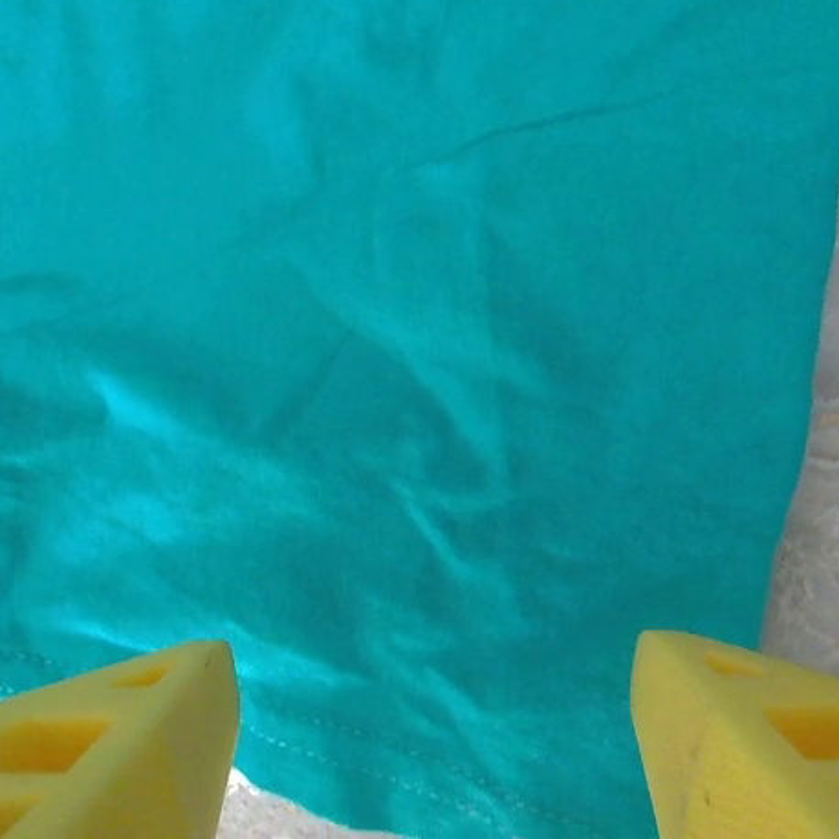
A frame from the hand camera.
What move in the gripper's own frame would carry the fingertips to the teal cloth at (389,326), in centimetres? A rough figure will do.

Left 1 cm, up 3 cm, forward 5 cm

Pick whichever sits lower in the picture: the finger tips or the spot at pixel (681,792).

The spot at pixel (681,792)

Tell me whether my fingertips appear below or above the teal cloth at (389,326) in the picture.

Below

